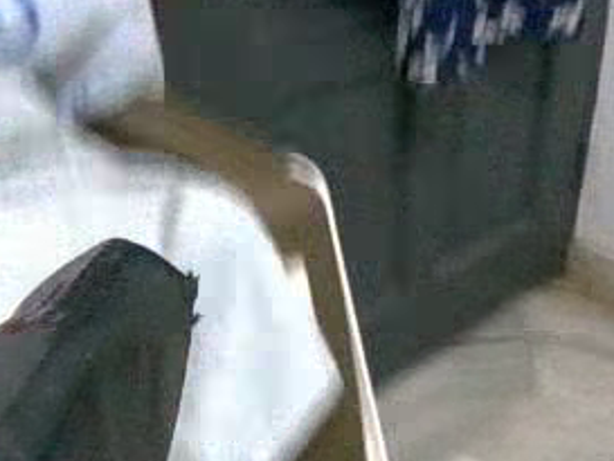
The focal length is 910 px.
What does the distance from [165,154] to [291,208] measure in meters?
0.075

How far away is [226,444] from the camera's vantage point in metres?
0.320

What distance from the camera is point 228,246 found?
0.344 metres

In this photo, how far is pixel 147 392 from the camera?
92 millimetres

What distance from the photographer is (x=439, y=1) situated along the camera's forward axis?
0.937 m

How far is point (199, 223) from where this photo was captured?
34.6 centimetres

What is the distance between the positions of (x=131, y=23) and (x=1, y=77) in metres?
0.088

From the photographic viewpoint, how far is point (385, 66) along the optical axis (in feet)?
3.549

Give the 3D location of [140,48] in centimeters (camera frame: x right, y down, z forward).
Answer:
(-8.3, -9.1, 47.5)

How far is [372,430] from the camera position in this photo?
0.415 m

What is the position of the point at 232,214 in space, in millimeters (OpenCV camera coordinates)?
(-28, -5, 361)

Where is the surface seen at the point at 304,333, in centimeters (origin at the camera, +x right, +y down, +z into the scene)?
(0.0, 4.0, 35.1)

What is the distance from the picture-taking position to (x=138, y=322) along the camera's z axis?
0.087 metres

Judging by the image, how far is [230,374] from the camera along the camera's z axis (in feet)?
1.072

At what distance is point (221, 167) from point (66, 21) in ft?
0.316
